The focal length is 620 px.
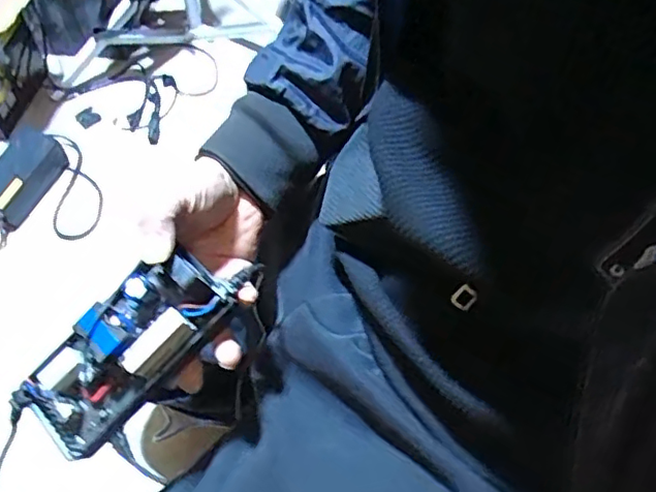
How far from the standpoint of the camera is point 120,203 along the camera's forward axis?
1.08 metres

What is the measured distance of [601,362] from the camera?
281 mm

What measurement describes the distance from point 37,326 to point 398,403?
0.82 meters

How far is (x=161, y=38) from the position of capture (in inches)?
48.29

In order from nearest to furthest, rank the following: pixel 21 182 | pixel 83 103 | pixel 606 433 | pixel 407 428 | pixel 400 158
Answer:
pixel 606 433 < pixel 400 158 < pixel 407 428 < pixel 21 182 < pixel 83 103

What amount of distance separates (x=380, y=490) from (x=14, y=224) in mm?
832

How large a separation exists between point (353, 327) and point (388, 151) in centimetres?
15.2

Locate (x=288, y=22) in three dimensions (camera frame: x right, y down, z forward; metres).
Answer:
(-0.032, -0.182, 0.506)

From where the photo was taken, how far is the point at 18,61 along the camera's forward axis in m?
1.11

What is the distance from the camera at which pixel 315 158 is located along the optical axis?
483mm

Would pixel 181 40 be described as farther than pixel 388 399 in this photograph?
Yes

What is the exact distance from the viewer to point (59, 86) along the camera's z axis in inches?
45.92

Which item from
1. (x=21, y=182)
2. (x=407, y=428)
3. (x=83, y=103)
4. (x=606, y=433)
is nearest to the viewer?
(x=606, y=433)

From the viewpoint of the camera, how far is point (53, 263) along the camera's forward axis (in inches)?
40.56

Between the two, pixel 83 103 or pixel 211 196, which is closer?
pixel 211 196

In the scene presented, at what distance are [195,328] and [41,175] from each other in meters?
0.76

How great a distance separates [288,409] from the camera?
1.538 feet

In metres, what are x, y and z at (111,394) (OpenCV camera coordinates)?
(-0.149, 0.102, 0.418)

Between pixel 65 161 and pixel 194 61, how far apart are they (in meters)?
0.33

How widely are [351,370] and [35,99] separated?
0.97 metres

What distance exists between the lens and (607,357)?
0.28 m

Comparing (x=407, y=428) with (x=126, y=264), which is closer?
(x=407, y=428)

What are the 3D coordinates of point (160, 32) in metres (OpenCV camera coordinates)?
(-0.335, -0.427, 1.225)
